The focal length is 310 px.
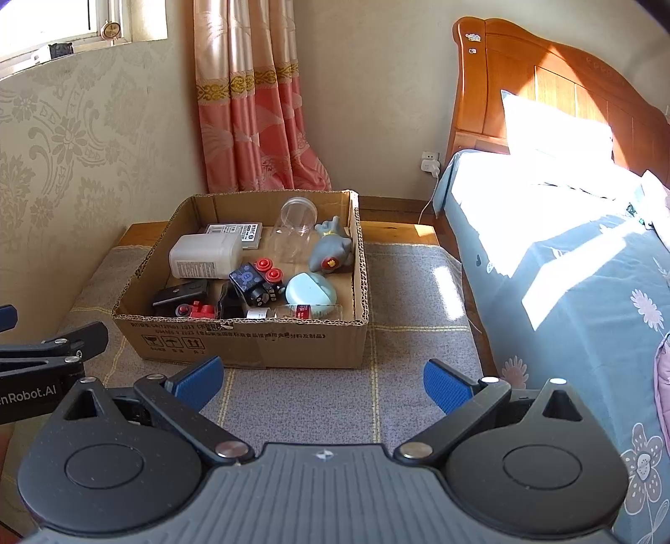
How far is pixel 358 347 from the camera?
0.281 meters

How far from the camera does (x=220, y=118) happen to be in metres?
0.737

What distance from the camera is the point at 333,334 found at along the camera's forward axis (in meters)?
0.267

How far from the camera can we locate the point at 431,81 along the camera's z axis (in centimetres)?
110.0

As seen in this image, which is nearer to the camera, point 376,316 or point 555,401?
point 555,401

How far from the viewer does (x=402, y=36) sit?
0.966 meters

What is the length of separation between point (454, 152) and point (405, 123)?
0.276 metres

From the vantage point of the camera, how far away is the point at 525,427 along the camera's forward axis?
57 mm

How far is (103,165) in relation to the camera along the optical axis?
41.9 centimetres

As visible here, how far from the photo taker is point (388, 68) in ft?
3.537

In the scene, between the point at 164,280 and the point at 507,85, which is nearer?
the point at 164,280

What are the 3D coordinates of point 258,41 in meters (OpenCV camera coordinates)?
(-0.193, -0.721, 0.692)

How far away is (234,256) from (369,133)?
1.193 m

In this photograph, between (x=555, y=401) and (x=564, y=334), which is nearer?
(x=555, y=401)

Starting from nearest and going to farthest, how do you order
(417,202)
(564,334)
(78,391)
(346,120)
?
(78,391), (564,334), (346,120), (417,202)

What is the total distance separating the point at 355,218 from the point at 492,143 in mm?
1086

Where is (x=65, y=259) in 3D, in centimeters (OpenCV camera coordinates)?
(-39.7, -4.2, 35.5)

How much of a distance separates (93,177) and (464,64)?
50.85 inches

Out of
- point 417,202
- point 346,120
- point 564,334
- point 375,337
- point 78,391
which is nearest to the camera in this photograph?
point 78,391

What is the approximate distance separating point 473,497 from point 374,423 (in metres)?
0.249

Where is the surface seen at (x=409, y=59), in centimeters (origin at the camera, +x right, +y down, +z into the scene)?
(36.8, -97.7, 103.9)

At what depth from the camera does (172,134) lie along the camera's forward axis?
0.650 meters

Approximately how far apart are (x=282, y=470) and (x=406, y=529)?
25mm
